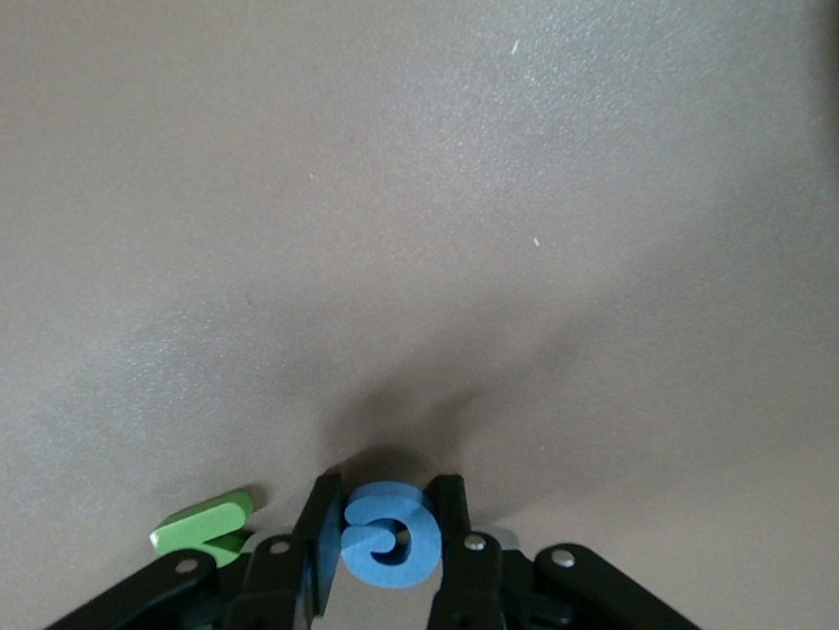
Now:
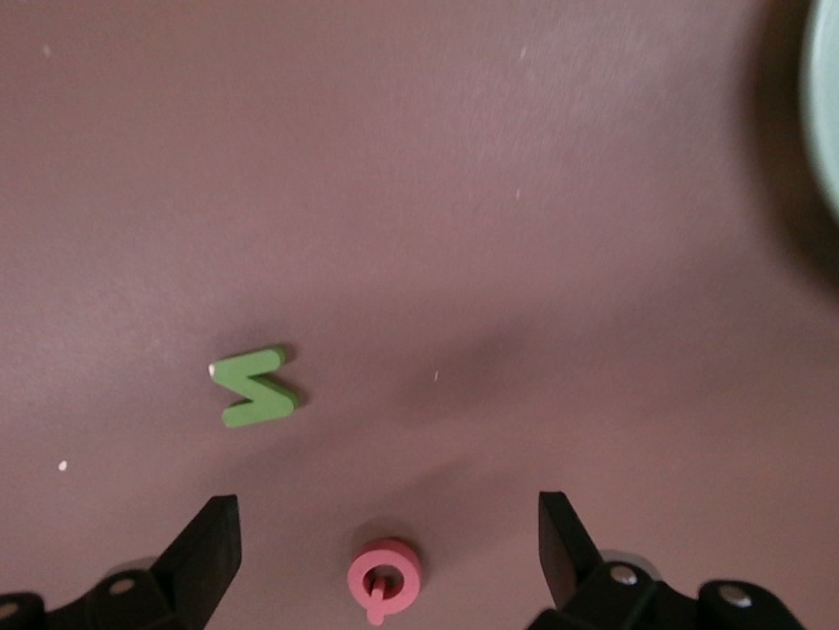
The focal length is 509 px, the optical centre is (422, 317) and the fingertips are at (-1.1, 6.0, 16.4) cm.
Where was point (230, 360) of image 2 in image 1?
[176, 523]
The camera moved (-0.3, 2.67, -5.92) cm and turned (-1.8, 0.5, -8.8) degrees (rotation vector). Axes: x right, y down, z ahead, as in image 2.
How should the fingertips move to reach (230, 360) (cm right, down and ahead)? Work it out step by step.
In image 1: (176, 523)
Lens distortion: small
With the camera's turn undone = (176, 523) rotated by (1.8, -0.5, 8.8) degrees = (146, 466)
Parallax in y = 466 - 360 = 106 px
Pixels from centre = 466 - 317 = 149 px
Depth = (focal length × move down - pixels from centre × move ahead) / parallax = (509 × 2.67 - 149 × (-5.92)) / 106 = (1359.03 - (-882.08)) / 106 = 2241.11 / 106 = 21.1 cm
Right of the camera = (x - centre x) × depth / focal length = (230 - 422) × 21.1 / 509 = -8.0 cm
Down from the camera = (y - centre y) × depth / focal length = (360 - 317) × 21.1 / 509 = 1.8 cm
From the fingertips = (right, down, depth) - fingertips = (-8.0, 1.8, 21.1) - (-1.1, 6.0, 16.4) = (-6.9, -4.2, 4.7) cm
If I closed now, would that point be between the fingertips? no
